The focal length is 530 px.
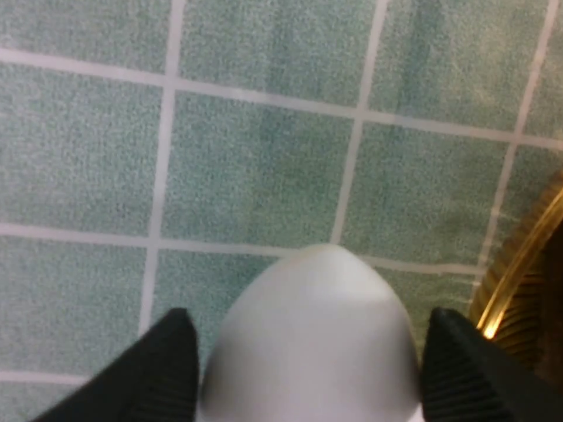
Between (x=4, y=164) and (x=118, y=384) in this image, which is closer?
(x=118, y=384)

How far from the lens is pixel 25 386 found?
143 millimetres

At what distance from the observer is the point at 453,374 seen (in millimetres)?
97

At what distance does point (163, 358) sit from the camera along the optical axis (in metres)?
0.09

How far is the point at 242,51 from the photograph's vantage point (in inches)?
5.15

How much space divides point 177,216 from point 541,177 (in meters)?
0.10

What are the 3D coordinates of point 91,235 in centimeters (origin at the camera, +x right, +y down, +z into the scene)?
(-4.8, 0.6, 13.6)

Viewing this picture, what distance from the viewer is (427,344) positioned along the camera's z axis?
0.11 m

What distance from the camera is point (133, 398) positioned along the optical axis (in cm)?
8.1

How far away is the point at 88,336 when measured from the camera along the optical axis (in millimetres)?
142

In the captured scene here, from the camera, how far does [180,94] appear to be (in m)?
0.13

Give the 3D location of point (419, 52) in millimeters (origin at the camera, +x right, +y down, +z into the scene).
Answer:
(36, -42, 138)

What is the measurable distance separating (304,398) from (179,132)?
0.07 meters

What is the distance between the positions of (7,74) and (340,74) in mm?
78

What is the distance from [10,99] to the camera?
12.5 centimetres

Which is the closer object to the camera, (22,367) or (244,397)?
(244,397)

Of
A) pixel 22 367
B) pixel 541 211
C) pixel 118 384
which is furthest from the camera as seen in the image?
pixel 22 367

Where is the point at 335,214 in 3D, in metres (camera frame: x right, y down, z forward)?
(0.015, 0.001, 0.146)

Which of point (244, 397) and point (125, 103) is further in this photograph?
point (125, 103)

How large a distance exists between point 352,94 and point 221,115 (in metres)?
0.03

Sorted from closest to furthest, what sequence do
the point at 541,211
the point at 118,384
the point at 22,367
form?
the point at 118,384 → the point at 541,211 → the point at 22,367

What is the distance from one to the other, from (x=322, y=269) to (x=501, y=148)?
2.89 inches

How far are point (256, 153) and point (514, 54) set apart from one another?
2.97 inches
